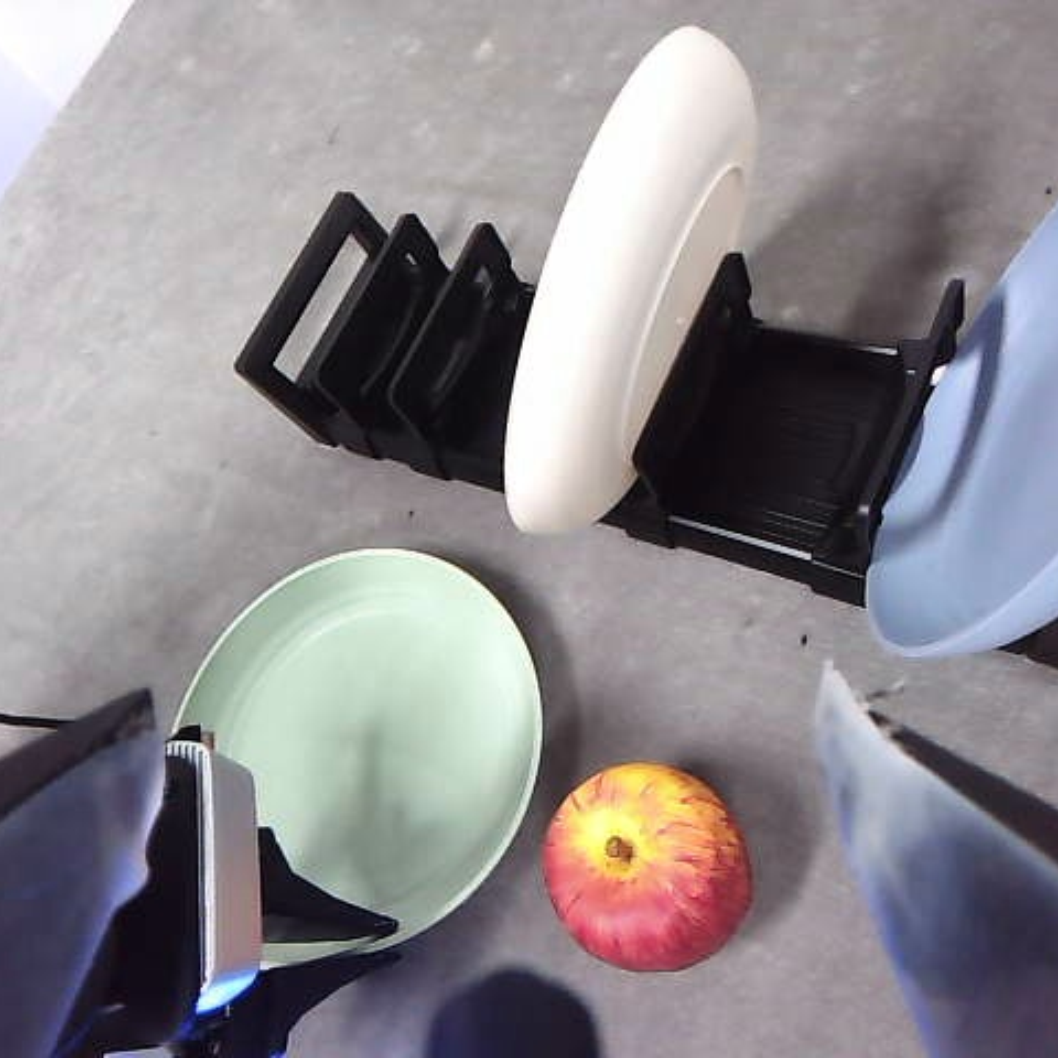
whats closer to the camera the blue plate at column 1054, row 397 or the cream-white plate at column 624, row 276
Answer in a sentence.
The cream-white plate is closest.
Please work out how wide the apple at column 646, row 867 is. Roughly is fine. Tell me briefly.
The apple at column 646, row 867: about 7 centimetres.
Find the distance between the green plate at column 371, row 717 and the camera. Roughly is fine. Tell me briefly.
Somewhere near 48 centimetres.
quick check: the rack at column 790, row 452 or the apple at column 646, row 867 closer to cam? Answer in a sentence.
The apple is closest.
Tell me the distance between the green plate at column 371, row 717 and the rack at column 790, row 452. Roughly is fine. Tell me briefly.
~23 centimetres
